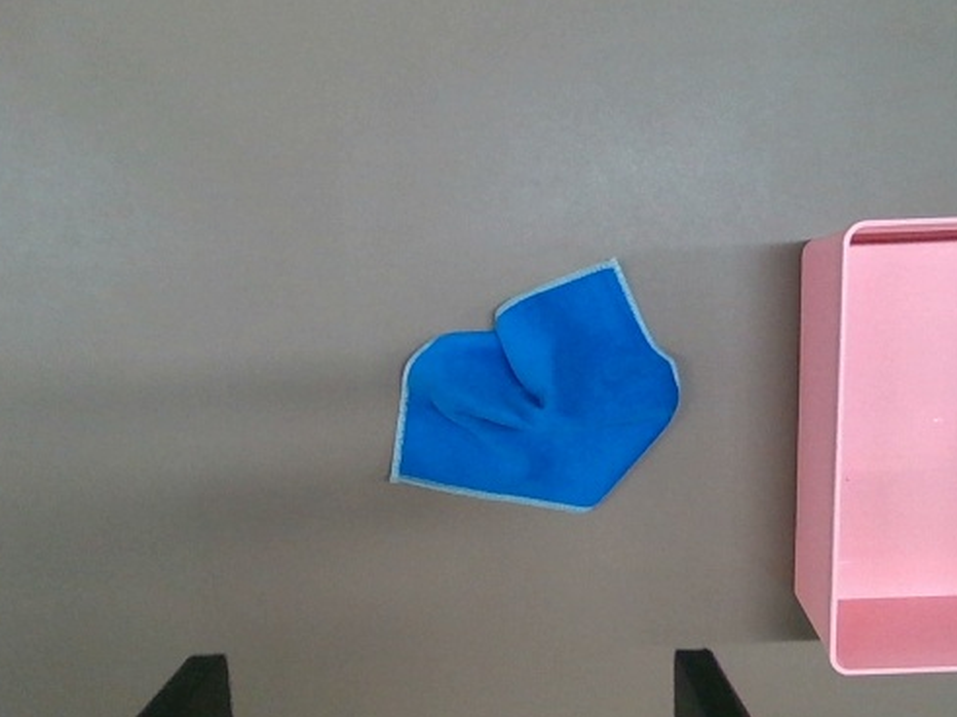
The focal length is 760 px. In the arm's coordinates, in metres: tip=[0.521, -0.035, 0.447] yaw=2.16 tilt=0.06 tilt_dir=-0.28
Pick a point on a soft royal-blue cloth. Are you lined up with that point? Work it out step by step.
Soft royal-blue cloth: pixel (533, 410)
Where the gripper would land: (513, 378)
Error right in the image ≈ 0.015 m
Error up in the image ≈ -0.022 m
Image right, in the arm's axes = (cos(yaw), sin(yaw)) = (cos(2.16), sin(2.16)) = (-0.556, 0.831)
Image up, in the arm's axes = (-sin(yaw), cos(yaw)) = (-0.831, -0.556)
Move = error right · image right + error up · image up = 0.015 · (-0.556, 0.831) + (-0.022) · (-0.831, -0.556) = (0.010, 0.025) m
Target = tip + move = (0.521, -0.035) + (0.010, 0.025) = (0.531, -0.010) m
Distance to move = √(0.010² + 0.025²) = 0.027 m
Lined up (within 0.02 m)? 0.027 ≥ 0.02, so no
